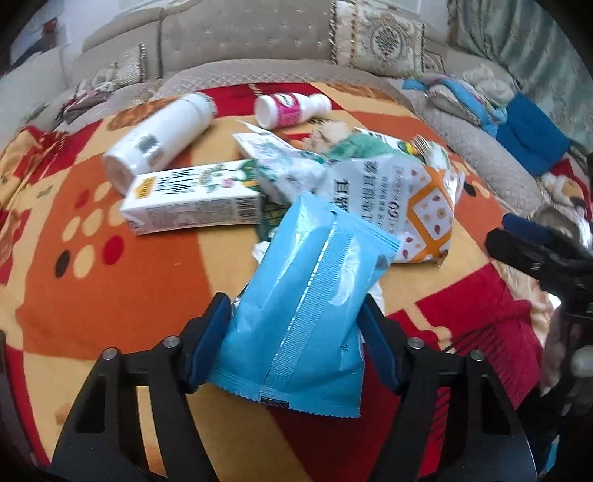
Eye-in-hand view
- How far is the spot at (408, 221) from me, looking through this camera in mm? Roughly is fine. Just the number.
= 158
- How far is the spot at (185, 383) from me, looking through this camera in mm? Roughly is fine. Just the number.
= 60
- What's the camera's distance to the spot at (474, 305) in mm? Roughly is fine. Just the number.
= 156
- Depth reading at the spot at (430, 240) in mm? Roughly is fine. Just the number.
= 156
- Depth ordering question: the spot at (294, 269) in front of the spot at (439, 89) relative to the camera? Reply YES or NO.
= YES
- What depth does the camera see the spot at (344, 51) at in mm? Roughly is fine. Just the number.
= 1019
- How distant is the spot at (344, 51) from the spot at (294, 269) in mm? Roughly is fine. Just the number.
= 1531
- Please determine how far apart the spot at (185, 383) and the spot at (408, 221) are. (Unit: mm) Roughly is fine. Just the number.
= 171
